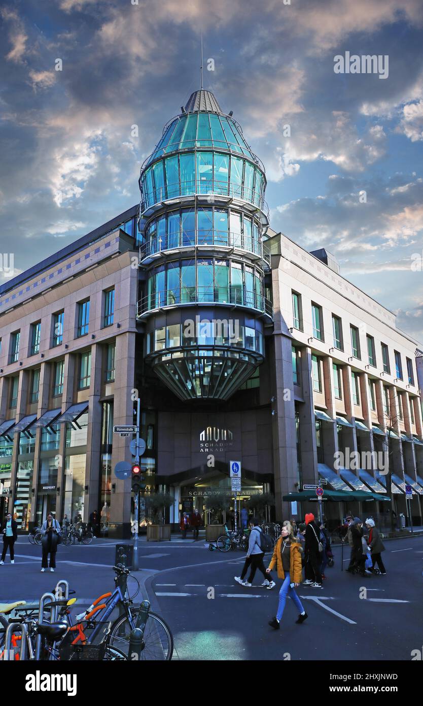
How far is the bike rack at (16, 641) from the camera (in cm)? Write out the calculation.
Endpoints: (14, 622), (14, 660)
True size ≈ 33.8 cm
Size in pixels = 660 - 622 = 38 px
Focal length ≈ 550 px
Depth = focal length × true size / size in pixels = 550 × 33.8 / 38 = 489.2 cm
